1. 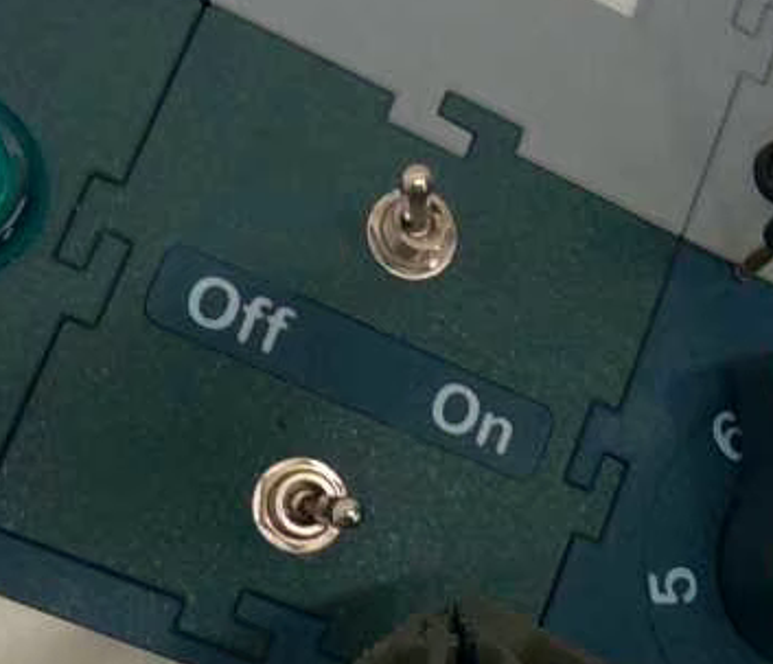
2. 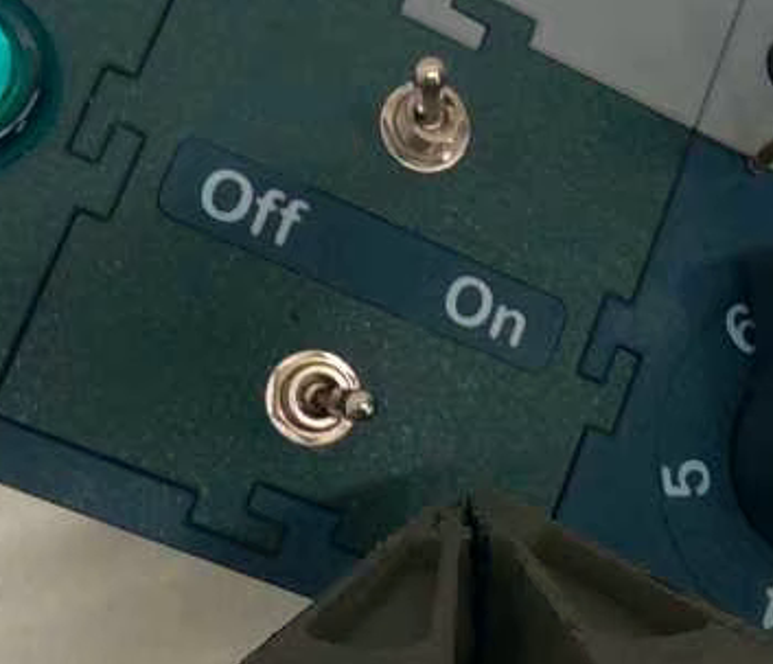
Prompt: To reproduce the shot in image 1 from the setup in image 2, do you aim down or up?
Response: up

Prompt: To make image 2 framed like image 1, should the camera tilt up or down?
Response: up

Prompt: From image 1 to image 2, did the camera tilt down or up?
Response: down

